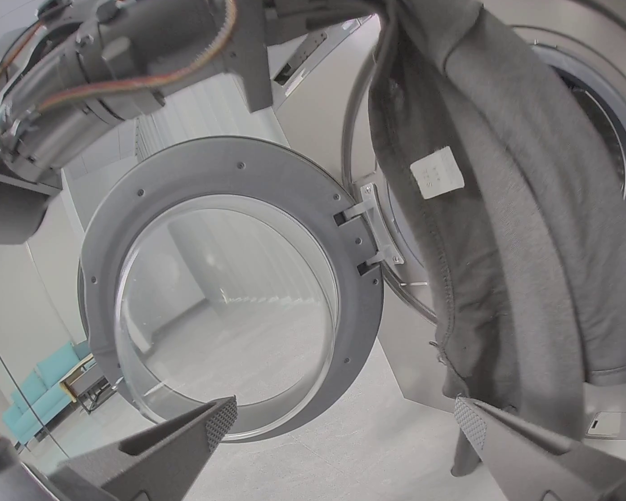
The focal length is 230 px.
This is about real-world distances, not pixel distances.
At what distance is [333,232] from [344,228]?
16 millimetres

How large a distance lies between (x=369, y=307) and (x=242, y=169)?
255 millimetres

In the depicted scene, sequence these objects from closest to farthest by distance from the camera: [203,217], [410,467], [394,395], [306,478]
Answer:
[203,217] < [410,467] < [306,478] < [394,395]

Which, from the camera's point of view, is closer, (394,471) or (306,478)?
(394,471)

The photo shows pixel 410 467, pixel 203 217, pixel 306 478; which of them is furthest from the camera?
pixel 306 478

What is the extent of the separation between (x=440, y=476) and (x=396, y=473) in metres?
0.093

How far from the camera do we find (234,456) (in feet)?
1.828

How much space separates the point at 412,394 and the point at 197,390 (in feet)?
1.545

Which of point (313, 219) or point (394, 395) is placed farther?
point (394, 395)

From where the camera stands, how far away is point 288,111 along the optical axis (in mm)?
367

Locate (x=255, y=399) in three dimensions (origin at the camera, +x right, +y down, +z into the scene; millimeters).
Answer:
(-92, 219, 307)

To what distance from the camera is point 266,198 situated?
11.56 inches

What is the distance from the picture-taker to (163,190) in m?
0.263

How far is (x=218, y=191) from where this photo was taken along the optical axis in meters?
0.281

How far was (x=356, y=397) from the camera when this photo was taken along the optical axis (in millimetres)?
604

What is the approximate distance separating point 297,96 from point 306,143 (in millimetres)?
78

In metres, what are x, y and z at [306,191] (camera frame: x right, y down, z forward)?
(-0.008, -0.076, 0.303)

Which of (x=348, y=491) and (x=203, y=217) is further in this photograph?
(x=348, y=491)

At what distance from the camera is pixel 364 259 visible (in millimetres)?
323

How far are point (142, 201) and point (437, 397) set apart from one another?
0.632 m

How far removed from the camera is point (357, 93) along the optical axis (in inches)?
10.89

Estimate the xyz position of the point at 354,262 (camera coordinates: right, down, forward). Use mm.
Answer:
(57, 16, 321)

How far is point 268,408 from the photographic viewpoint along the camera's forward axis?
29.5 centimetres
